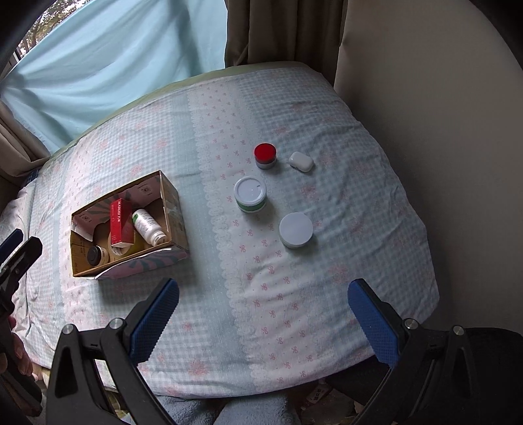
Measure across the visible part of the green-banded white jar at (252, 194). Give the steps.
Actual span ≈ 6.7 cm
Edges: (234, 194), (266, 194)
Apparent span = 266 − 234 = 32 px
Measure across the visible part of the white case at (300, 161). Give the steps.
Actual span ≈ 6.2 cm
Edges: (290, 156), (313, 167)
Apparent span = √((313 − 290)² + (167 − 156)²) = 25 px
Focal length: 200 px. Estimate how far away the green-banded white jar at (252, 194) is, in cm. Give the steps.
Depth = focal length × actual span ÷ apparent span = 200 × 6.7 ÷ 32 = 41.9 cm
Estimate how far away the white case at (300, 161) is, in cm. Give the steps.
Depth = focal length × actual span ÷ apparent span = 200 × 6.2 ÷ 25 = 49.6 cm
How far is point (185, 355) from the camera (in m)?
0.349
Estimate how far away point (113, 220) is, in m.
0.369
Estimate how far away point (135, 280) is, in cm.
40.7
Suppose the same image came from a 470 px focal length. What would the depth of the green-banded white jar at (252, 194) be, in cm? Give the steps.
Depth = focal length × actual span ÷ apparent span = 470 × 6.7 ÷ 32 = 98.4 cm
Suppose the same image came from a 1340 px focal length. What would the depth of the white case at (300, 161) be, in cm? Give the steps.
Depth = focal length × actual span ÷ apparent span = 1340 × 6.2 ÷ 25 = 332.3 cm
